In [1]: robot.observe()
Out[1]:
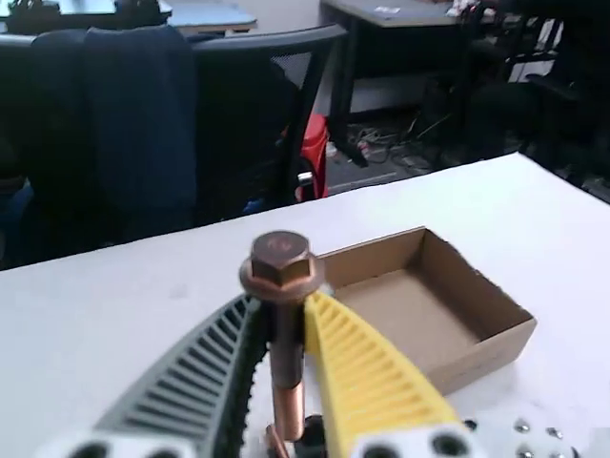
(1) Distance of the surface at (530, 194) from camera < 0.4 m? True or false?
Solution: False
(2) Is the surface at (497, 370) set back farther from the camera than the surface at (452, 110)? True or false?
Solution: False
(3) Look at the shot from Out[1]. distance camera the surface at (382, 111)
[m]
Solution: Roughly 2.500 m
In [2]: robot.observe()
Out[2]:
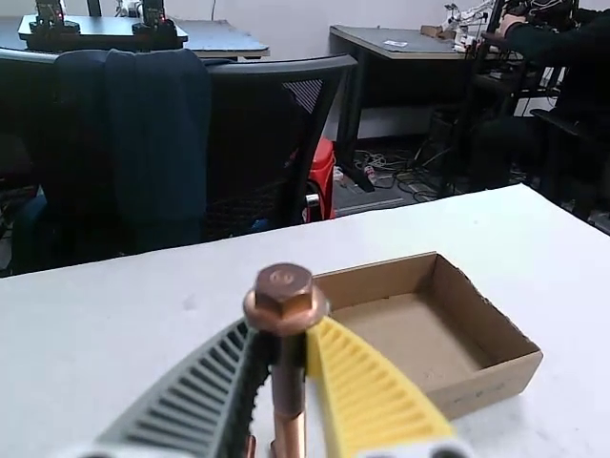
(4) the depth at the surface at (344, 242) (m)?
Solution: Roughly 0.542 m
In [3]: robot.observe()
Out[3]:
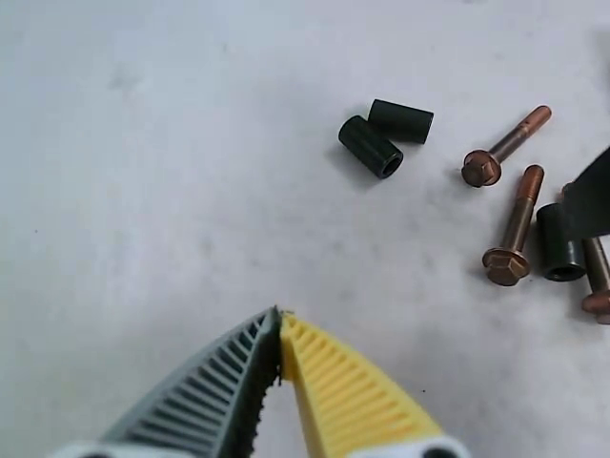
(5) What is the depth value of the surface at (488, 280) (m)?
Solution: Roughly 0.196 m
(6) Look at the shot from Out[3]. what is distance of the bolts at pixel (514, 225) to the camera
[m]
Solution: Roughly 0.202 m
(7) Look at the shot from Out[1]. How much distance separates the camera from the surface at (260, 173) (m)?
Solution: Roughly 0.697 m
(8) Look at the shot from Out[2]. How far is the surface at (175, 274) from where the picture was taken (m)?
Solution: Roughly 0.469 m
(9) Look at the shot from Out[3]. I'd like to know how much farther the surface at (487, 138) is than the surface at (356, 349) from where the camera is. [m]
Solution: Roughly 0.050 m
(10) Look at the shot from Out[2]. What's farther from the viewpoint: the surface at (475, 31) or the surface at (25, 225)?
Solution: The surface at (475, 31)
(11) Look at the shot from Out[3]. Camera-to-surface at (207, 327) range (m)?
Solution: Roughly 0.190 m
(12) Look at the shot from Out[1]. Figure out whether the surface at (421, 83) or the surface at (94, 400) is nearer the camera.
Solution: The surface at (94, 400)
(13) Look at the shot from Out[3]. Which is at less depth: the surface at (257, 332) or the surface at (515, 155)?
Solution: The surface at (257, 332)
